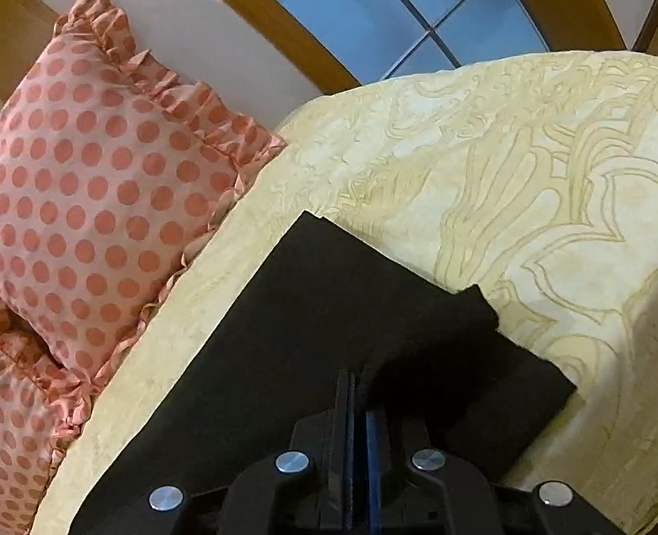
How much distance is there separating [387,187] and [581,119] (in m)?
0.114

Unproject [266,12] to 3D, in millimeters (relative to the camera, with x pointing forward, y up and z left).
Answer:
(603, 442, 116)

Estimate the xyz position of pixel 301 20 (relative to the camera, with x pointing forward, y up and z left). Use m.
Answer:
(0.942, 0.660, 0.084)

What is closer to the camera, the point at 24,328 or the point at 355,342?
the point at 355,342

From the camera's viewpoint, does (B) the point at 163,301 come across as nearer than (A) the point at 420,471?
No

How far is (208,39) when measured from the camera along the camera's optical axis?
22.89 inches

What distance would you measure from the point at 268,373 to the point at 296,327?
26 millimetres

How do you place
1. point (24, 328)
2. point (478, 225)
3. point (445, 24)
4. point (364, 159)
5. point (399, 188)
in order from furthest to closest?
point (445, 24)
point (24, 328)
point (364, 159)
point (399, 188)
point (478, 225)

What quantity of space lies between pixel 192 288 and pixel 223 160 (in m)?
0.184

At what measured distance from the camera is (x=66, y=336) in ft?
1.508

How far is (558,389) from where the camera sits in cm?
9.0

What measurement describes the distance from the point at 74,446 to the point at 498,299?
1.890 feet

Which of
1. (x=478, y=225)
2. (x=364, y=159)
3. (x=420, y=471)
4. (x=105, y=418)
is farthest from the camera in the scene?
(x=105, y=418)

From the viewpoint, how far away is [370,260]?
0.603ft

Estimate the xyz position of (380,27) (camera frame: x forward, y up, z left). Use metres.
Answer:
(1.028, 0.699, -0.138)

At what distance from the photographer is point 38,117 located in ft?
1.306

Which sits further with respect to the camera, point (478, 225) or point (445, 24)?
point (445, 24)

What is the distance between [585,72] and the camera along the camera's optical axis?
153mm

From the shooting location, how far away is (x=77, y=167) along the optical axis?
1.358ft

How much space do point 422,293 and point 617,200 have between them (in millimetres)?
81

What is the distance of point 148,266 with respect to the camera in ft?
1.492

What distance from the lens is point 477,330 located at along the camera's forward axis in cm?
11.3

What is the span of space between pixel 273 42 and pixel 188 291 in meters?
0.476
